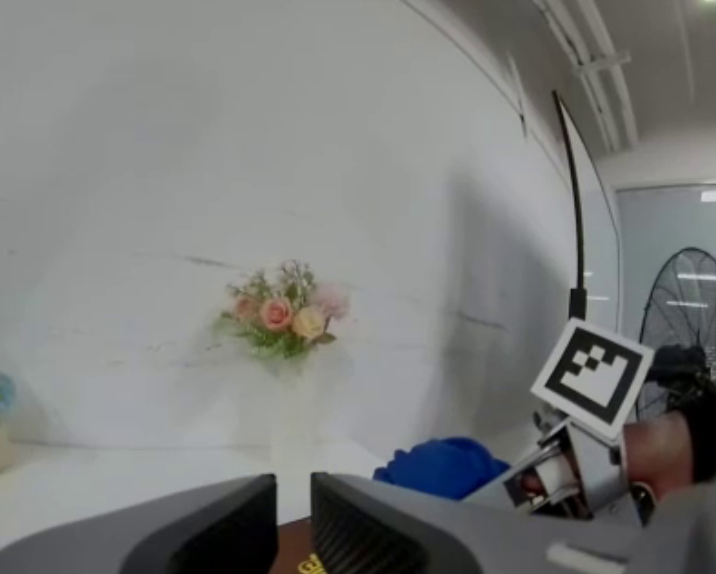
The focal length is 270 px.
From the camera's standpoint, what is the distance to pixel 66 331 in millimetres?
235

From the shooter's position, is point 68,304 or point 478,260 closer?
point 68,304

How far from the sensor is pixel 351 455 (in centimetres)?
44.3

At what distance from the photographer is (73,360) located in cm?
23.6

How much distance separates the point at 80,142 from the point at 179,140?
0.504ft

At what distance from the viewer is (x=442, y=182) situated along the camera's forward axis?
2.479ft

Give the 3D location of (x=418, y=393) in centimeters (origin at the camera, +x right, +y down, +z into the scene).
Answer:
(15.9, 25.6, 65.7)

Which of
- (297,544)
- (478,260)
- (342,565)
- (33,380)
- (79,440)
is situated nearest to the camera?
(342,565)

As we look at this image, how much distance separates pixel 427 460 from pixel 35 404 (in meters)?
0.505

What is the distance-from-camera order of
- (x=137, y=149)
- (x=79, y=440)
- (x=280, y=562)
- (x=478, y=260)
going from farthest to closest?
(x=478, y=260) → (x=137, y=149) → (x=79, y=440) → (x=280, y=562)

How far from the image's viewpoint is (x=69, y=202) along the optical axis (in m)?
0.253

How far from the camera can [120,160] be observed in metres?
0.303

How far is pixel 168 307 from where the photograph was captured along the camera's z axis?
33.2cm

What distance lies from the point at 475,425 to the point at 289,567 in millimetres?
873

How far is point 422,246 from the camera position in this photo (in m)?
0.681

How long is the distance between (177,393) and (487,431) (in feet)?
3.328

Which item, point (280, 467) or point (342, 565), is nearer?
point (342, 565)

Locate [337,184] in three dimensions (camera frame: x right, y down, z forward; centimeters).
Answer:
(-3.5, -20.0, 53.7)

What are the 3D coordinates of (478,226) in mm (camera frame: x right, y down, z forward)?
(370, -190, 859)

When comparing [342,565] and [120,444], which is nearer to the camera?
[342,565]

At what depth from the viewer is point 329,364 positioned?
49.9 centimetres

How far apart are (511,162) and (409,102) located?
614 millimetres

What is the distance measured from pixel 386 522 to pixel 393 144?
2.354ft
